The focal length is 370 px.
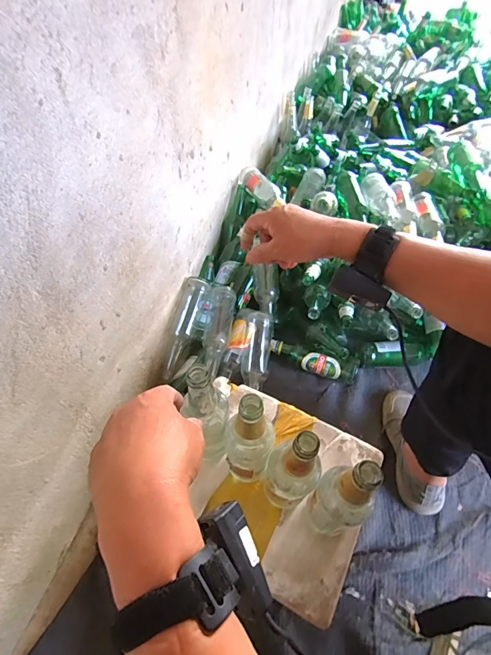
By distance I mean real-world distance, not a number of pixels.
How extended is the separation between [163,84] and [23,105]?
1.007 ft

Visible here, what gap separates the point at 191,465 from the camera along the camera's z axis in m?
0.27

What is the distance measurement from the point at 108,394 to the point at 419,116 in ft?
5.29

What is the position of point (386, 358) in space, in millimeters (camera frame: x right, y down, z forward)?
(364, 80, 963)

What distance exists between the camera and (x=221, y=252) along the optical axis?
3.629 feet

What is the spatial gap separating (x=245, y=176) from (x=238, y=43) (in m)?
0.32

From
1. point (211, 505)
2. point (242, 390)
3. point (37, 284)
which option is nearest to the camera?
point (37, 284)

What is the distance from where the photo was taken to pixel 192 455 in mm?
276

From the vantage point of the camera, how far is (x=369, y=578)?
70.2cm

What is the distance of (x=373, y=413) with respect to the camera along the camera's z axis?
0.88 m

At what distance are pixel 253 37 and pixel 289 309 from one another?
2.295 ft

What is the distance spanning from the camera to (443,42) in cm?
170.8

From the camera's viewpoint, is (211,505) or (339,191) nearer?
(211,505)

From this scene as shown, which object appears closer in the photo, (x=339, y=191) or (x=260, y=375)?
(x=260, y=375)

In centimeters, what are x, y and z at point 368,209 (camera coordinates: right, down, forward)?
(32.7, -31.3, 98.7)

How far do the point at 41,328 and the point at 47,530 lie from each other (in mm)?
399

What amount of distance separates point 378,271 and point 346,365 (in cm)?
54.2

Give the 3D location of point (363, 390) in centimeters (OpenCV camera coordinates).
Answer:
(30.1, 15.9, 95.1)

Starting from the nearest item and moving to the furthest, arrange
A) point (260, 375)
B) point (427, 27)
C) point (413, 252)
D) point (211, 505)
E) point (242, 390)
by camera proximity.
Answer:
1. point (413, 252)
2. point (211, 505)
3. point (242, 390)
4. point (260, 375)
5. point (427, 27)

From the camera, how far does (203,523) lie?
10.51 inches

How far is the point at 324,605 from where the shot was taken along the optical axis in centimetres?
51.1

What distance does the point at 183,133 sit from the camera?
0.75 m

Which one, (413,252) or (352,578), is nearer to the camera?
(413,252)
